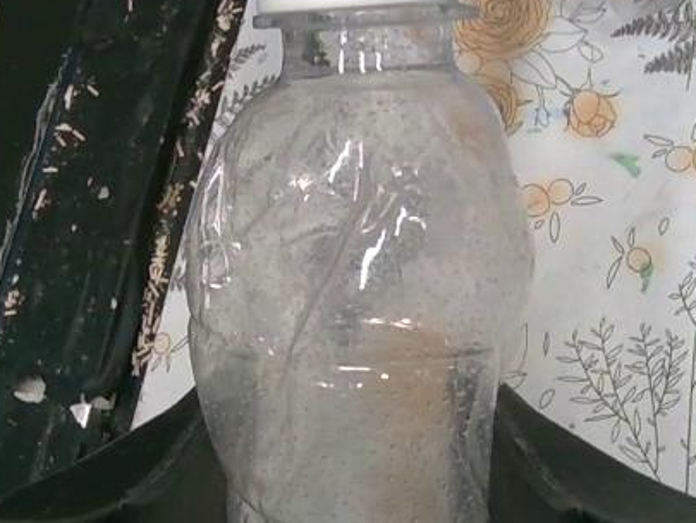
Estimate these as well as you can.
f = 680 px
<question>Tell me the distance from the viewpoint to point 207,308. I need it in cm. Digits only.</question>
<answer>9.6</answer>
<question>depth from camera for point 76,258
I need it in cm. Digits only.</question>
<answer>30.3</answer>
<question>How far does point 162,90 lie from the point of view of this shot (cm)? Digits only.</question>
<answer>31.7</answer>
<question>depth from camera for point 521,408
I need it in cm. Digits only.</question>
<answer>10.9</answer>
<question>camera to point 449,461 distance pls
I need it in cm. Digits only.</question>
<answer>9.0</answer>
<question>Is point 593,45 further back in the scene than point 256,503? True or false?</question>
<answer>True</answer>
